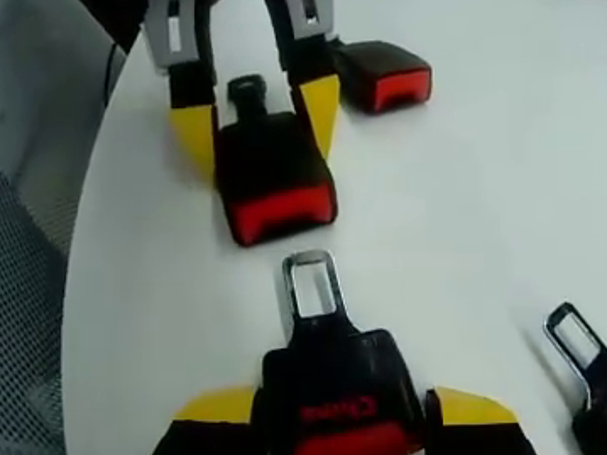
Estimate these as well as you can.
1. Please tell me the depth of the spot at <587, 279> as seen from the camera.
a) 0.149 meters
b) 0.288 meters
a
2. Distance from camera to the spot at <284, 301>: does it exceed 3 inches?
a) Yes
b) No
a
